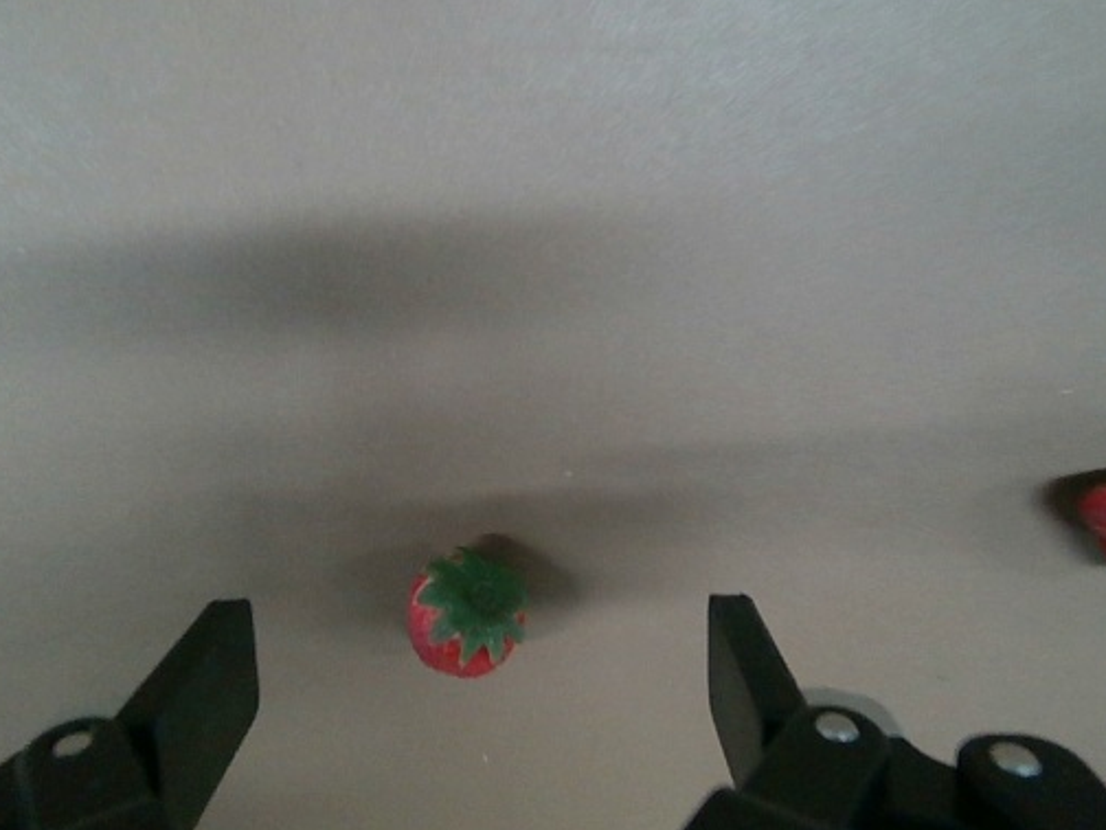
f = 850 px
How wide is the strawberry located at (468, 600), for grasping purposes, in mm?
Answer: About 31 mm.
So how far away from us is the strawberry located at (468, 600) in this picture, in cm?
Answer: About 22.3 cm.
